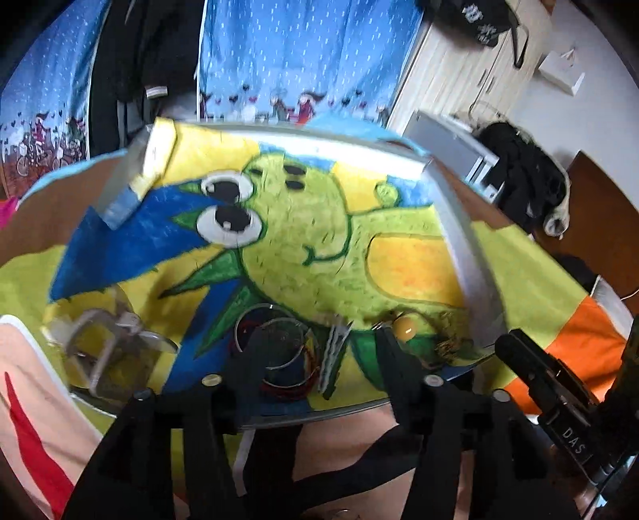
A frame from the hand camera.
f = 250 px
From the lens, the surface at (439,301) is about 21.4 centimeters away.
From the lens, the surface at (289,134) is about 23.5 centimeters away.
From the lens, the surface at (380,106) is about 67.3 centimeters away.
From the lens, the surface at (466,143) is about 56.6 centimeters away.
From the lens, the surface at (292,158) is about 24.6 centimeters away.
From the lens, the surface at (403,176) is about 28.8 centimeters away.
